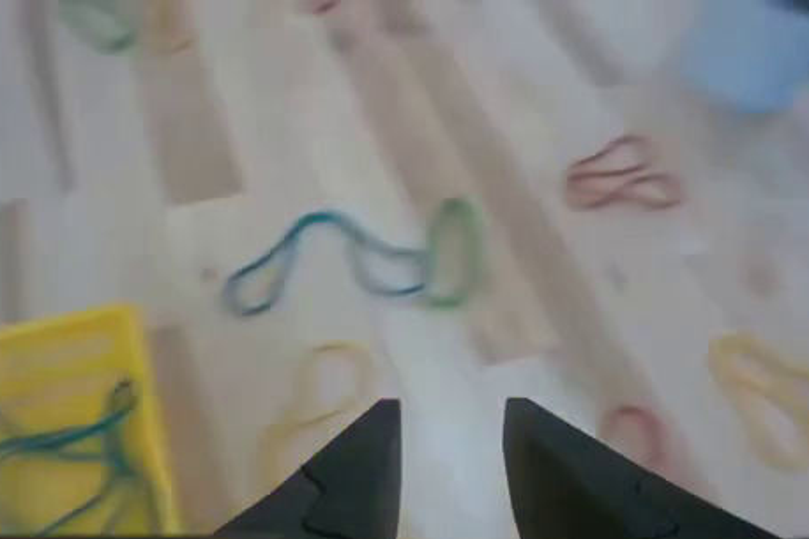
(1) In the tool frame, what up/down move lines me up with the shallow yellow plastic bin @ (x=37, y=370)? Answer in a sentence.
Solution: Move 45 mm down.
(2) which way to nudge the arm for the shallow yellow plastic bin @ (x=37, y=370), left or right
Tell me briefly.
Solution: Left, no doubt.
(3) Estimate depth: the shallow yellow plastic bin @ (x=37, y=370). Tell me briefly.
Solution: Approximately 233 mm.
